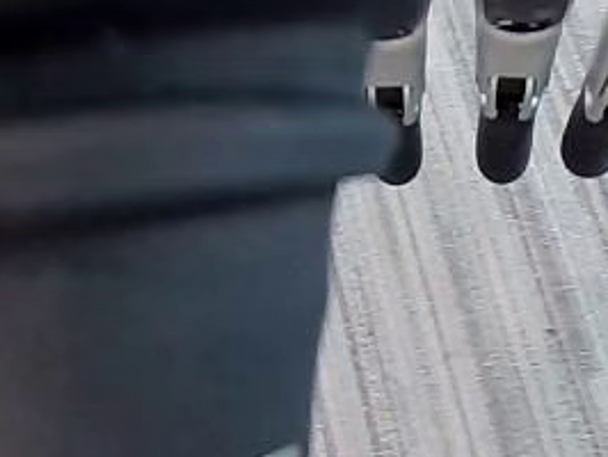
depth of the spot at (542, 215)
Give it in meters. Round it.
0.67 m
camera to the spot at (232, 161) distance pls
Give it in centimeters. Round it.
5 cm
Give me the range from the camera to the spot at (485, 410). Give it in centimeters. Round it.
62 cm
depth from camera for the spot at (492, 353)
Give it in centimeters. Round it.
64 cm
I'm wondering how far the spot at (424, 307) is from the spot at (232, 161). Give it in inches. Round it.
26 in
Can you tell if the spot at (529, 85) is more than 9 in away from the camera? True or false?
false
